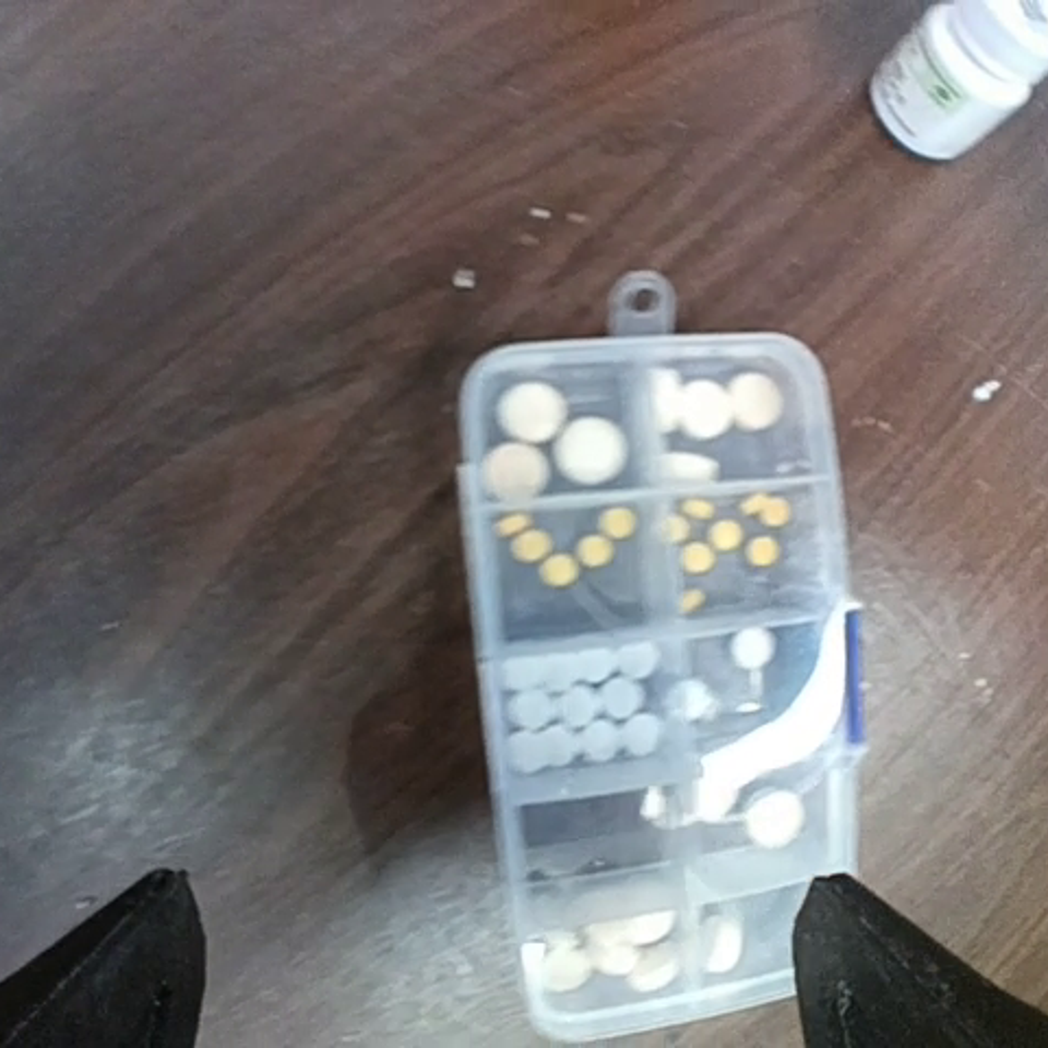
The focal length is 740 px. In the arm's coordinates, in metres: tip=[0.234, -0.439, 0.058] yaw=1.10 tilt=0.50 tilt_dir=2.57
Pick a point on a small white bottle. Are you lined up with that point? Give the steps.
Small white bottle: at (970, 64)
Going straight down, the gripper lands at: (490, 843)
Error right in the image ≈ 0.101 m
Error up in the image ≈ 0.158 m
Image right, in the arm's axes = (cos(yaw), sin(yaw)) = (cos(1.10), sin(1.10)) = (0.454, 0.891)
Image up, in the arm's axes = (-sin(yaw), cos(yaw)) = (-0.891, 0.454)
Move = error right × image right + error up × image up = 0.101 × (0.454, 0.891) + 0.158 × (-0.891, 0.454) = (-0.095, 0.162) m
Target = tip + move = (0.234, -0.439) + (-0.095, 0.162) = (0.139, -0.277) m
Length of the move = √((-0.095)² + 0.162²) = 0.188 m
Lined up (within 0.02 m)? 0.188 ≥ 0.02, so no
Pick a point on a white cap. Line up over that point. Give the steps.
White cap: at (1014, 33)
Going straight down, the gripper lands at: (490, 843)
Error right in the image ≈ 0.105 m
Error up in the image ≈ 0.158 m
Image right, in the arm's axes = (cos(yaw), sin(yaw)) = (cos(1.10), sin(1.10)) = (0.454, 0.891)
Image up, in the arm's axes = (-sin(yaw), cos(yaw)) = (-0.891, 0.454)
Move = error right × image right + error up × image up = 0.105 × (0.454, 0.891) + 0.158 × (-0.891, 0.454) = (-0.093, 0.165) m
Target = tip + move = (0.234, -0.439) + (-0.093, 0.165) = (0.141, -0.274) m
Length of the move = √((-0.093)² + 0.165²) = 0.189 m
Lined up before moving (within 0.02 m)? 0.189 ≥ 0.02, so no
